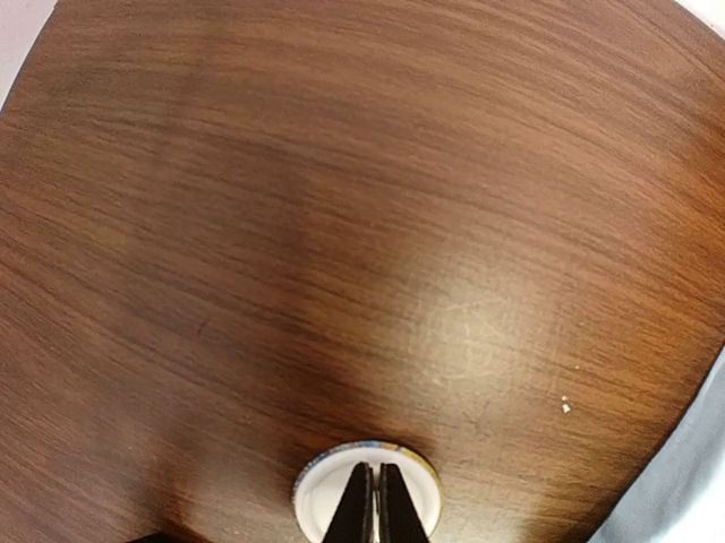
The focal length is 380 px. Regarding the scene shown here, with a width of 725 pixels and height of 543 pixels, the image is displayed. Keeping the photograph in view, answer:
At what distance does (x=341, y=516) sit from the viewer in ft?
0.219

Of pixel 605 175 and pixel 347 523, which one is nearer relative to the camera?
pixel 347 523

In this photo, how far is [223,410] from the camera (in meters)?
0.097

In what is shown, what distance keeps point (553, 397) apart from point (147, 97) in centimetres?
15.6

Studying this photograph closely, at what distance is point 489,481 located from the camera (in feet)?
0.326

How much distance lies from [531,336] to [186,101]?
0.407ft

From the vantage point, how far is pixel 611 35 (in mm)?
104

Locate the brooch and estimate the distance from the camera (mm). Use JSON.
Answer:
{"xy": [330, 493], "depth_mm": 96}

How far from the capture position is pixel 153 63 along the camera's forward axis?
98 mm

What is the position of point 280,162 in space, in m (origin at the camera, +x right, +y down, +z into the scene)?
(-0.025, -0.033, 0.099)

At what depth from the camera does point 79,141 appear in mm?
97

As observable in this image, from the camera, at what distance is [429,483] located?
0.095 meters

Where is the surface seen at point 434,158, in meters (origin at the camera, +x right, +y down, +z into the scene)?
(0.017, -0.034, 0.101)

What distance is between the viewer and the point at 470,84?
10.1 centimetres

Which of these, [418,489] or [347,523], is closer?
[347,523]

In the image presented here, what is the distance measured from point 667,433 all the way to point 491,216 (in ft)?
0.340

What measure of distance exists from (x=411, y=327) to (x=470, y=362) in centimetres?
1.9

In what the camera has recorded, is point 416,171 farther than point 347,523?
Yes
